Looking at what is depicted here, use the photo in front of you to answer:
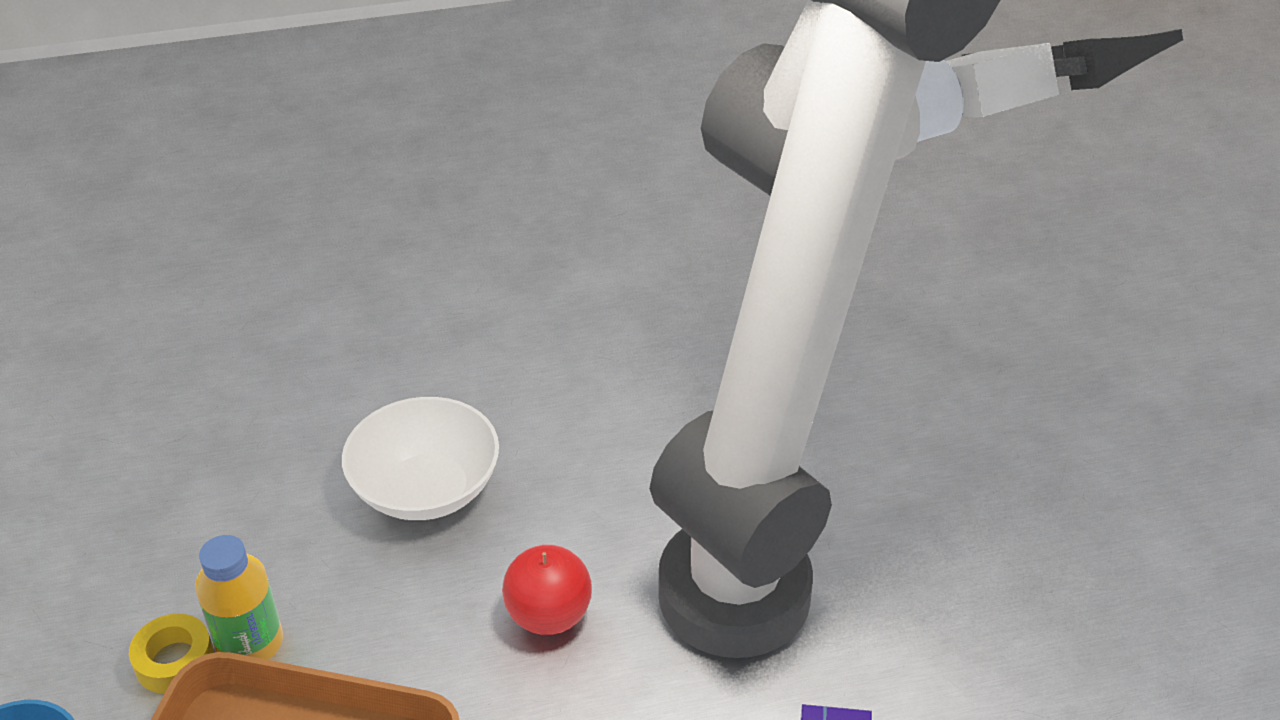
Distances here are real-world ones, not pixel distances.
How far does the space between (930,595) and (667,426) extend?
25.9 cm

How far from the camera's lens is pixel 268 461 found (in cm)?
119.6

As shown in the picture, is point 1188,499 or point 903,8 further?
point 1188,499

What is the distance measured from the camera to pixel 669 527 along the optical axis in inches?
44.95

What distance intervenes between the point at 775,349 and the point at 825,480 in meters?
0.29

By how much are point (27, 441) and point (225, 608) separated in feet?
1.05

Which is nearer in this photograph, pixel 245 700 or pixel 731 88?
pixel 731 88

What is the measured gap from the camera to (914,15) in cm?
76.7

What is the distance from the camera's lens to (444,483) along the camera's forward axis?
46.12 inches

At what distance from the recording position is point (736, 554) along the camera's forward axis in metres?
0.97

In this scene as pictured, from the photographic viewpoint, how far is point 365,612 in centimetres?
108.5

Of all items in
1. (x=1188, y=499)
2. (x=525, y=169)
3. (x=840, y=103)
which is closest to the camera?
(x=840, y=103)

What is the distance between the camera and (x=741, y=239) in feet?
4.59

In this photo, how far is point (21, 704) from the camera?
0.93 meters

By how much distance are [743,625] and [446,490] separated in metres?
0.27

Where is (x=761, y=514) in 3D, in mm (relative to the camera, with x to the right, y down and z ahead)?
(78, 99, 957)

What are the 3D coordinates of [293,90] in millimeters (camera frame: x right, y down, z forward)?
(-371, -288, 1593)
